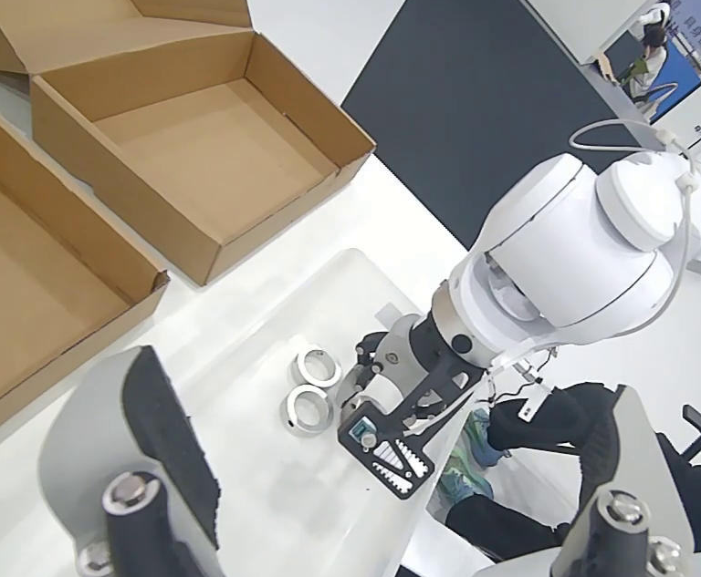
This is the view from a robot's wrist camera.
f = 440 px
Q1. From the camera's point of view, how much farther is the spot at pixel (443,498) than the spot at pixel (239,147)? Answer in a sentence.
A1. The offset in depth of the spot at pixel (443,498) relative to the spot at pixel (239,147) is 666mm.

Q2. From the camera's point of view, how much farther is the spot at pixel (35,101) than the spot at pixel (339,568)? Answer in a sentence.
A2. The offset in depth of the spot at pixel (35,101) relative to the spot at pixel (339,568) is 62mm.

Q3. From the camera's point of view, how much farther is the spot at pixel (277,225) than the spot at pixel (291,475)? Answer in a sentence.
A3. The offset in depth of the spot at pixel (277,225) relative to the spot at pixel (291,475) is 122mm.

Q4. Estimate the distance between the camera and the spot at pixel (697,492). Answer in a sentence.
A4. The range from the camera to the spot at pixel (697,492) is 898mm.

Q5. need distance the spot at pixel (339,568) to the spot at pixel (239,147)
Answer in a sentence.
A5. The vector from the spot at pixel (339,568) to the spot at pixel (239,147) has a length of 496mm.

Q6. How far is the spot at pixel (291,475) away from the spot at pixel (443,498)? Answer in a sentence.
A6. The spot at pixel (291,475) and the spot at pixel (443,498) are 1048mm apart.

